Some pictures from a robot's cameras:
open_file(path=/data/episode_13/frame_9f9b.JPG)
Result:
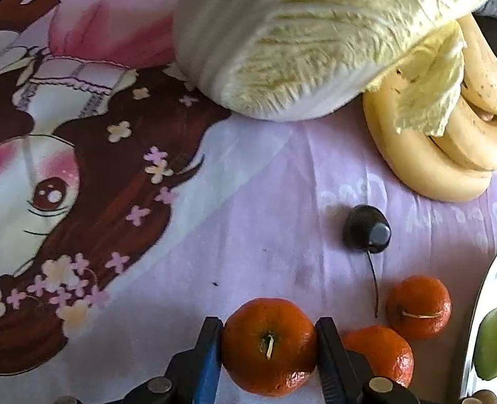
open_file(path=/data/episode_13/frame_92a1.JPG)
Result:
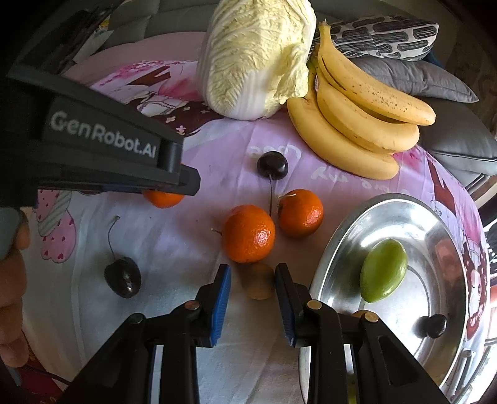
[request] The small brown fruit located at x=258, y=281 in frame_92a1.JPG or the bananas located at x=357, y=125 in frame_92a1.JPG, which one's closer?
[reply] The small brown fruit.
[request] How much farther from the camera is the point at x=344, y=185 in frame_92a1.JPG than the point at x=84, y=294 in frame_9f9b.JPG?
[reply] 5.8 centimetres.
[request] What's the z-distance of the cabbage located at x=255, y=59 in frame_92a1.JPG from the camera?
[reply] Roughly 11.9 centimetres.
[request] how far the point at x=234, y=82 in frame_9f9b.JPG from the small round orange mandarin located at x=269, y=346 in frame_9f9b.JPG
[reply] Roughly 11.8 centimetres.
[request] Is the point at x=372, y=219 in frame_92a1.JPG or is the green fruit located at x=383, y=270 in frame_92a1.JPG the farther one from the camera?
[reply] The point at x=372, y=219 in frame_92a1.JPG.
